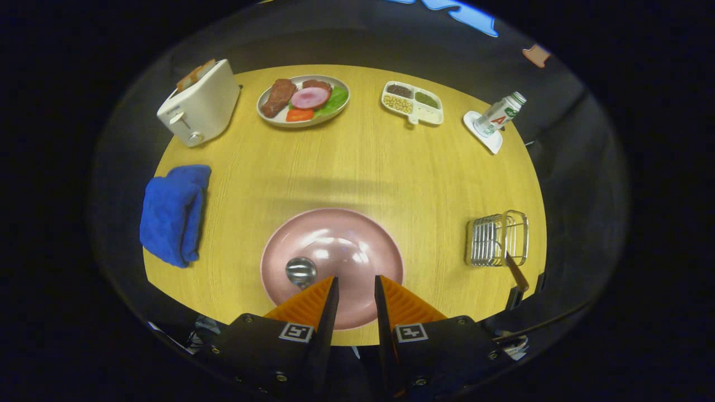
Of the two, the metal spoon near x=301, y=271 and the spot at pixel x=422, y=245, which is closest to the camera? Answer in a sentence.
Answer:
Of the metal spoon near x=301, y=271 and the spot at pixel x=422, y=245, the camera is closer to the metal spoon near x=301, y=271.
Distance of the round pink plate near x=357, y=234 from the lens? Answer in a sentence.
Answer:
The distance from the camera to the round pink plate near x=357, y=234 is 25.6cm.
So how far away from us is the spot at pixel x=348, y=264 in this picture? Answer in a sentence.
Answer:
Relative to the camera, the spot at pixel x=348, y=264 sits at a depth of 24.8cm.
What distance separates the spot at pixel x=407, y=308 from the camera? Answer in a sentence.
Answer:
The camera sees the spot at pixel x=407, y=308 at a depth of 9.1cm.
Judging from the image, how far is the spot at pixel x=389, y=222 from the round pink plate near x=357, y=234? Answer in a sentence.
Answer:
The segment joining the spot at pixel x=389, y=222 and the round pink plate near x=357, y=234 has a length of 5.7cm.
